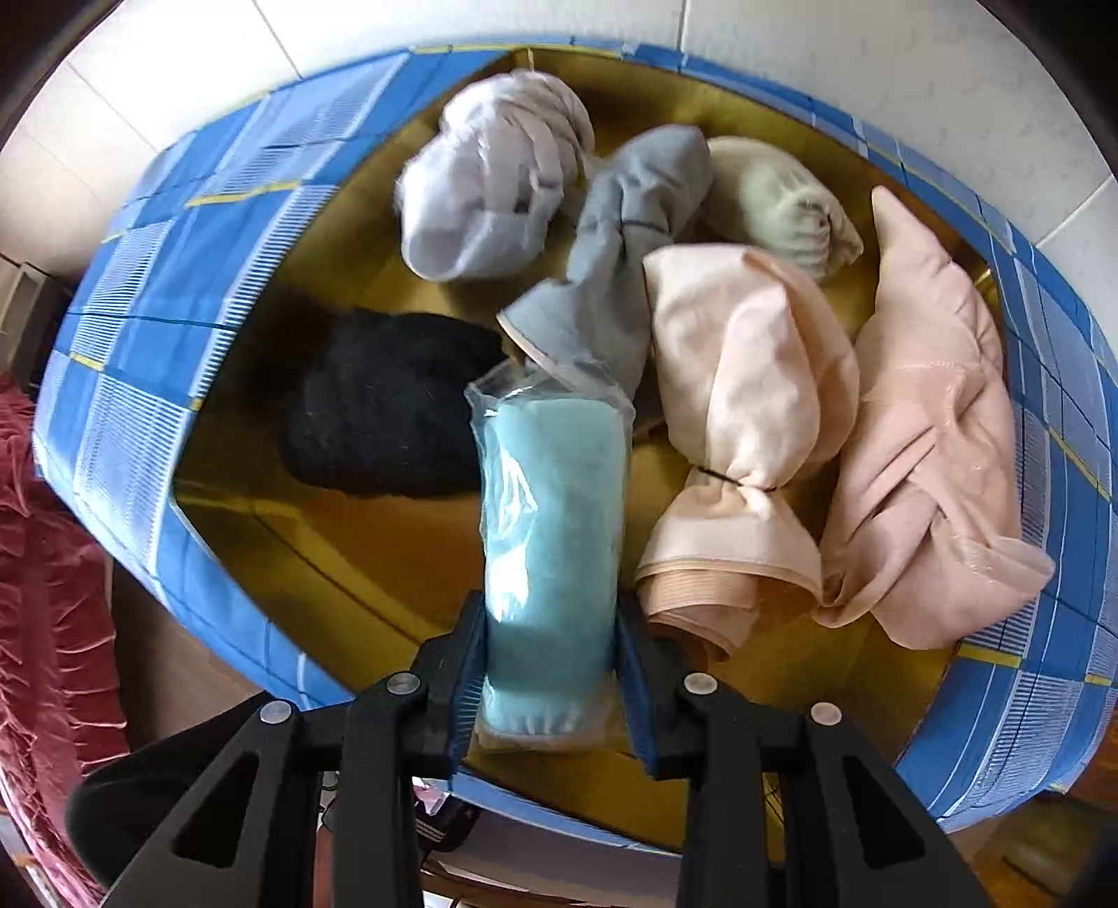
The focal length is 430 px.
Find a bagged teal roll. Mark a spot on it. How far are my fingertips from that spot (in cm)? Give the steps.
Where the fingertips would meet: at (552, 602), depth: about 12.9 cm
Bagged teal roll: at (553, 449), depth: about 9.0 cm
Forward = object depth - fingertip depth = 9.0 - 12.9 = -3.9 cm
Right of the fingertips: about 0.0 cm
Down from the fingertips: about -4.4 cm
Distance = sqrt(forward^2 + right^2 + down^2) = sqrt((-3.9)^2 + 0.0^2 + (-4.4)^2) = 5.9 cm
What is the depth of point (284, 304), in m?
0.149
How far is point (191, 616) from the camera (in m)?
0.185
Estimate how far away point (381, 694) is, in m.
0.069
